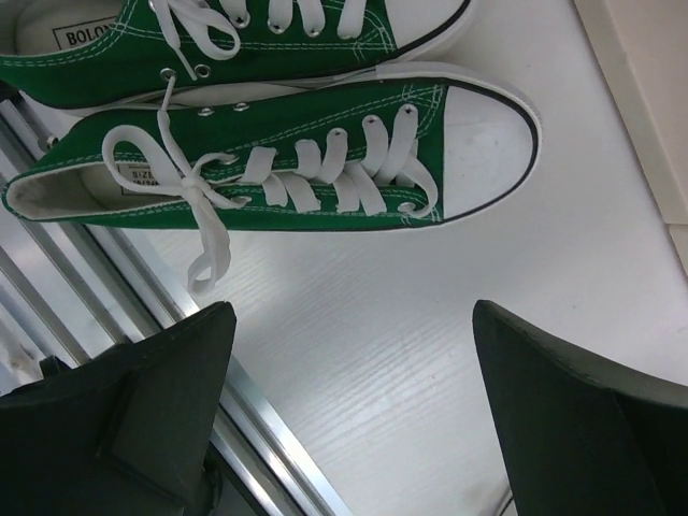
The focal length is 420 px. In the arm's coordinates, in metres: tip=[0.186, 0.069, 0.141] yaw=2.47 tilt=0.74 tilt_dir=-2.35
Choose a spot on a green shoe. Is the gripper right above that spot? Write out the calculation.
Green shoe: pixel (414, 144)
Spot straight below the gripper: (337, 261)
Gap right in the image ≈ 0.038 m
Gap up in the image ≈ 0.067 m
Image right, in the arm's axes = (cos(yaw), sin(yaw)) = (cos(2.47), sin(2.47)) = (-0.783, 0.622)
Image up, in the arm's axes = (-sin(yaw), cos(yaw)) = (-0.622, -0.783)
Move = gap right · image right + gap up · image up = 0.038 · (-0.783, 0.622) + 0.067 · (-0.622, -0.783) = (-0.071, -0.029) m
New position = tip + move = (0.186, 0.069) + (-0.071, -0.029) = (0.115, 0.040) m
Length of the move = √((-0.071)² + (-0.029)²) = 0.077 m
Lined up (within 0.02 m)? 0.077 ≥ 0.02, so no
